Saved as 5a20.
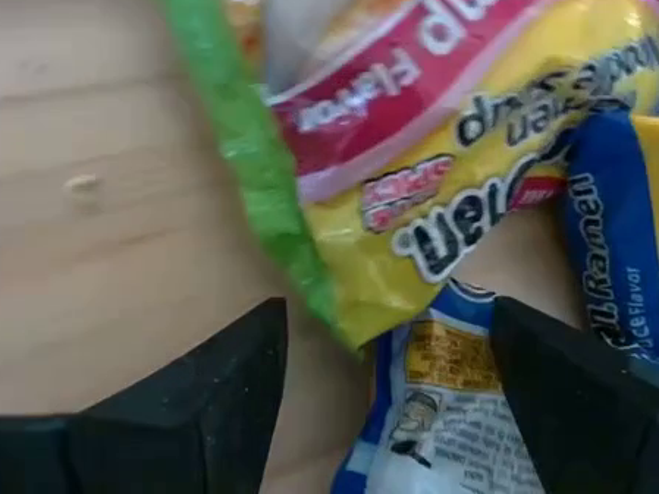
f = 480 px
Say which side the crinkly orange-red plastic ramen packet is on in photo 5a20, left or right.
right
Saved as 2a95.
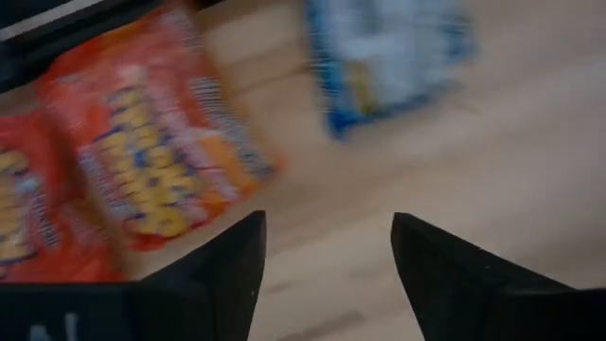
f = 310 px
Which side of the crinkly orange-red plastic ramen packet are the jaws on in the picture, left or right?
right
